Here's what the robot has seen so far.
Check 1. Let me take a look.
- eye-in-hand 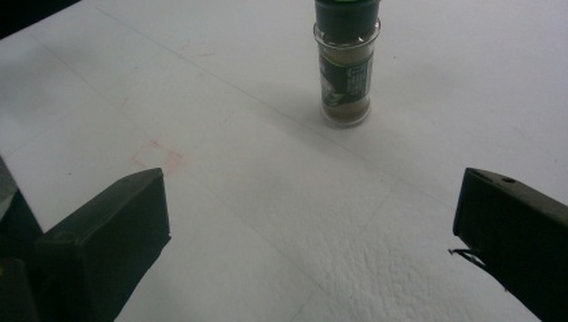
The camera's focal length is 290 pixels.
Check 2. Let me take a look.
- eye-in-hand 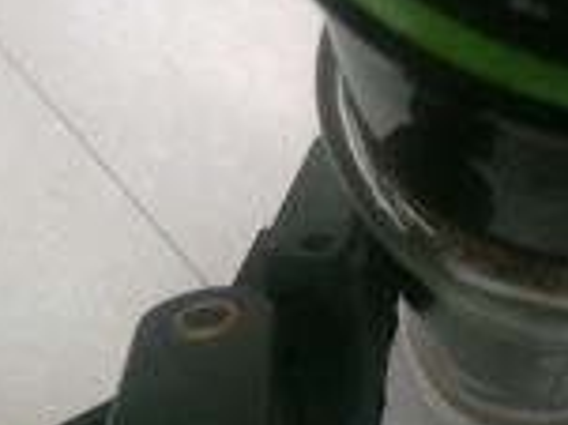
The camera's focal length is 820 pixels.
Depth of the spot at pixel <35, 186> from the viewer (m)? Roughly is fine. 0.17 meters
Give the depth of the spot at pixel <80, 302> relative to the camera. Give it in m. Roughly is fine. 0.15 meters
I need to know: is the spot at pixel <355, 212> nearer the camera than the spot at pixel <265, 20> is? Yes
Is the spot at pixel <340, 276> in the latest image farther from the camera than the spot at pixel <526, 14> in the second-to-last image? No
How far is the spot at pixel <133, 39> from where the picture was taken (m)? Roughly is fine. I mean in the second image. 0.18 meters
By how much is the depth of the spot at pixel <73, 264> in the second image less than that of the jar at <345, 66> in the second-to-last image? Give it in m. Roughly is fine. 0.03 meters
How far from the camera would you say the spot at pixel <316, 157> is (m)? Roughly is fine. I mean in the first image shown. 0.23 meters
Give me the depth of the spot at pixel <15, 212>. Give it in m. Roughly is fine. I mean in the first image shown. 0.25 meters
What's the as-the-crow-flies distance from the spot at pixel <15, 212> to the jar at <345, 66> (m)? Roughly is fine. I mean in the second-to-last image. 0.29 meters
